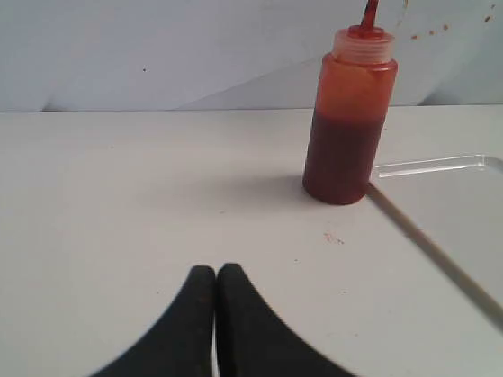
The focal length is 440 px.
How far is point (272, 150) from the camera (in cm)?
56.7
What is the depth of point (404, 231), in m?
0.428
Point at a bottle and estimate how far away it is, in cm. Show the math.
Pixel: (360, 67)
Edge pixels: (317, 93), (386, 110)
Apparent size = sqrt((386 - 317)^2 + (110 - 93)^2) = 71 px
Physical size: about 6.4 cm
Depth = focal length * physical size / apparent size = 440 * 6.4 / 71 = 39.7 cm
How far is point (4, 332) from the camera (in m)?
0.320
